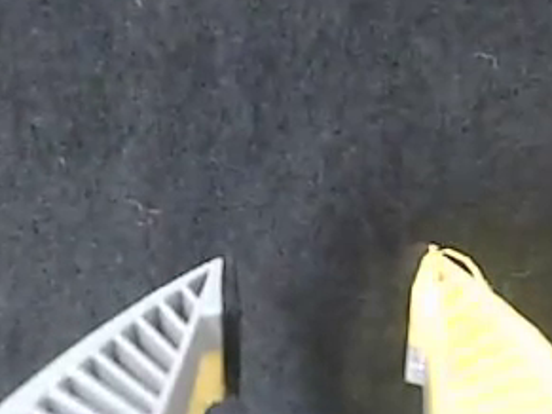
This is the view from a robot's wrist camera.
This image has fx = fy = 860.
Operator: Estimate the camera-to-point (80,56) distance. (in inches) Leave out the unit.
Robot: 5.9
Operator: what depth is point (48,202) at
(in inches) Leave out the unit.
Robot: 5.9
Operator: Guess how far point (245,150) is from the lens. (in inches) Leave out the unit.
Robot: 5.7
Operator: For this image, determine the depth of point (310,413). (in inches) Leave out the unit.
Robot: 5.7
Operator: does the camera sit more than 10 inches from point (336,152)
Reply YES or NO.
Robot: NO
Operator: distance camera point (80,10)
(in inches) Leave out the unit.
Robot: 5.9
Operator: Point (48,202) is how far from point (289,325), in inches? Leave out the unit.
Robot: 1.9
